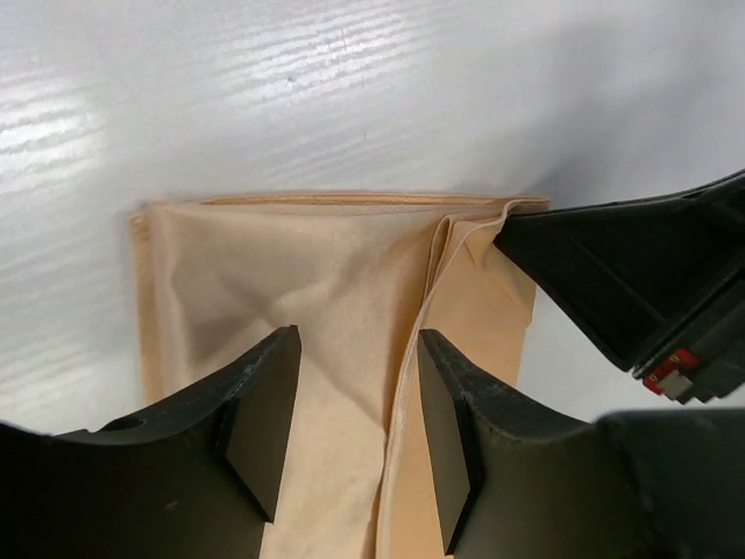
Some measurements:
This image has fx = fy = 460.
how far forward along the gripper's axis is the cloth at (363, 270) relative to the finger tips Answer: Approximately 0.044 metres.
